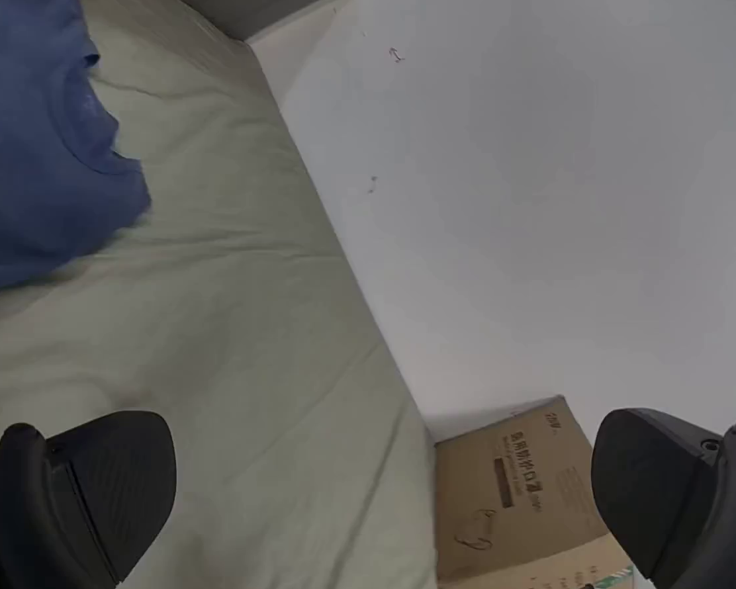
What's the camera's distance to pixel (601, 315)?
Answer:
110.1cm, roughly.
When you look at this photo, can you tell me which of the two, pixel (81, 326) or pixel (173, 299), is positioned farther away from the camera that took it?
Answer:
Pixel (173, 299) is more distant.
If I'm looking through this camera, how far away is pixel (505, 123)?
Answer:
Somewhere near 96.9cm.
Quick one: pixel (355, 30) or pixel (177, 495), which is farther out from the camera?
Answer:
The farther one is pixel (355, 30).
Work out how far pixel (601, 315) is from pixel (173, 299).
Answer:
Looks like 122.2cm.
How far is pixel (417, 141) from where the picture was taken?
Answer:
About 102.1cm from the camera.
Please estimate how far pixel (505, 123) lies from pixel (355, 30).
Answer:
Estimated: 53.5cm.
